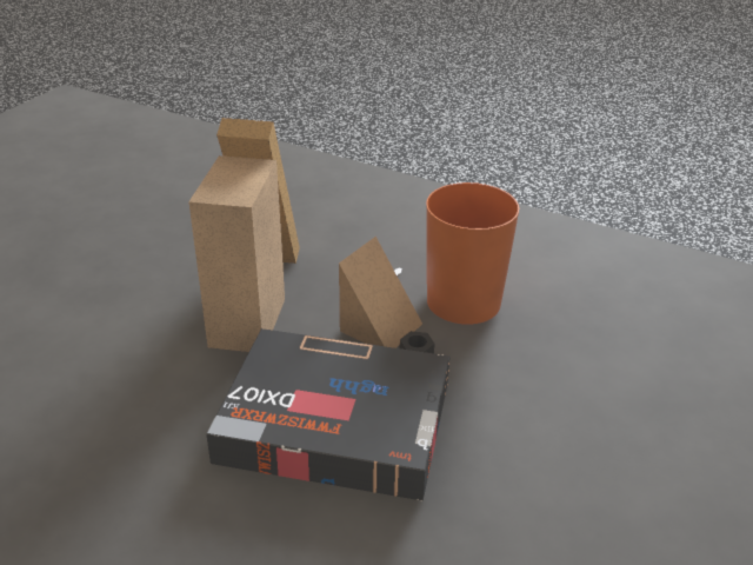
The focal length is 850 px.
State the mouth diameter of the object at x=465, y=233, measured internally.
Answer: 7.7 centimeters
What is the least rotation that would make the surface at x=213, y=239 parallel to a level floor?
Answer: 90°
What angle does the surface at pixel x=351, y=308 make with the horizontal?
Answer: 90°
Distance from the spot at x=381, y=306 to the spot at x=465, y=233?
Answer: 9.6 centimeters
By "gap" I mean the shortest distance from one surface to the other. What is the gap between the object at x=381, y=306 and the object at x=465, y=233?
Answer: 1.8 centimeters
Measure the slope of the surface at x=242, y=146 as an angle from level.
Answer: 68°
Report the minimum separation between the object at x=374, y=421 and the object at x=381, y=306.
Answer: 2.7 centimeters
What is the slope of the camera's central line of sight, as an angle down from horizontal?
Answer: 35°
